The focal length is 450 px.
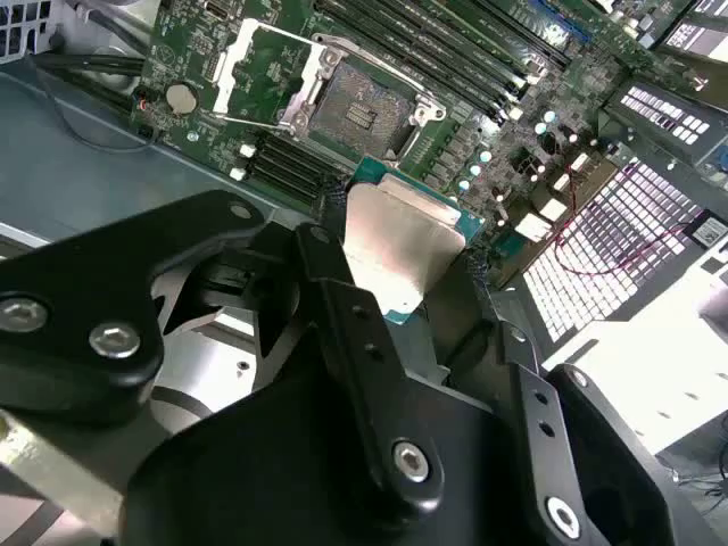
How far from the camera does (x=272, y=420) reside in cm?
6.5

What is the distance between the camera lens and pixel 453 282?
14.5cm

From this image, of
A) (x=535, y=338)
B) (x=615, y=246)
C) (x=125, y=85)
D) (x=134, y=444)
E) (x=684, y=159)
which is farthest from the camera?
(x=125, y=85)

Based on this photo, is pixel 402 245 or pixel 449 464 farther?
pixel 402 245

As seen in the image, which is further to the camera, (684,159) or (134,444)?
(684,159)

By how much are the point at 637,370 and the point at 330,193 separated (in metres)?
0.47

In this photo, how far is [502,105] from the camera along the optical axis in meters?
0.30

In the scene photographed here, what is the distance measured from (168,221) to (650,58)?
0.26 meters

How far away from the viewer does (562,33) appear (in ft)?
0.92

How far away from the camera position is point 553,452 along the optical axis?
3.04 inches

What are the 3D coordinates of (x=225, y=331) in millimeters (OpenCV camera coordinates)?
(-71, 32, 234)

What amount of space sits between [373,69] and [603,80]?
0.504 ft

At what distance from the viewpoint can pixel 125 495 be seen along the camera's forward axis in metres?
0.05

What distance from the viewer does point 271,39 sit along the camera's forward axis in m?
0.29

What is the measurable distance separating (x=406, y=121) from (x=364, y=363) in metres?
0.27

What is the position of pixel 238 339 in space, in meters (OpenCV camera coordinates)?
(-0.065, 0.036, 0.237)

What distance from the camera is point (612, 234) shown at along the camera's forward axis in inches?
11.05

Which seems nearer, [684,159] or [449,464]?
[449,464]

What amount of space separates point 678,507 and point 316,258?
0.09m

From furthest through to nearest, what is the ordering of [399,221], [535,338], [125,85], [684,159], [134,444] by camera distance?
1. [125,85]
2. [535,338]
3. [684,159]
4. [399,221]
5. [134,444]

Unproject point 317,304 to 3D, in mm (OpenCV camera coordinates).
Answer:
(-8, 6, 87)

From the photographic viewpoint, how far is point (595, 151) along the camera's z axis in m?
0.32

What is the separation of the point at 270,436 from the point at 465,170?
0.30m
